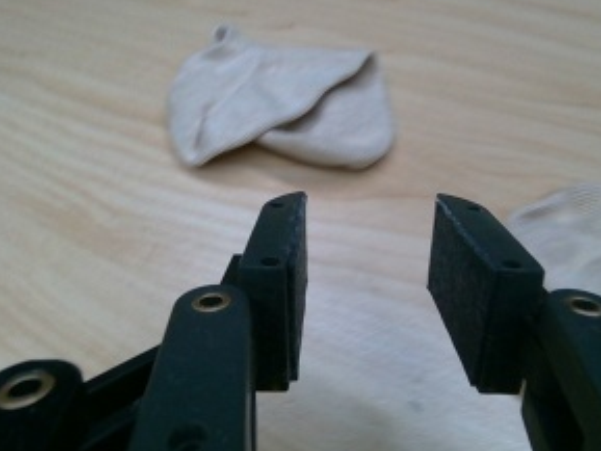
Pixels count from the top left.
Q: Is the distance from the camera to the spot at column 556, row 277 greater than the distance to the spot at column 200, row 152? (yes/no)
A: no
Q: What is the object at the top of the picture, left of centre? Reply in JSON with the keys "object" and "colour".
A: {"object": "folded piece of soft fabric, possibly a sock", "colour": "beige"}
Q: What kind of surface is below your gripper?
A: It is a light-coloured surface with a wood grain, like a wooden tabletop.
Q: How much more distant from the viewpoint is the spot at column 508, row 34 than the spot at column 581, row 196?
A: It's 3.2 inches deeper.
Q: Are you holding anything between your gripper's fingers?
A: No, they're empty.
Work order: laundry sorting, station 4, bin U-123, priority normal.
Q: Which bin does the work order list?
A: Bin U-123
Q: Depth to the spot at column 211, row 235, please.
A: 7.0 inches or so.
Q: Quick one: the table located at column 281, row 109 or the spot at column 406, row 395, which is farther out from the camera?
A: Farther: the table located at column 281, row 109
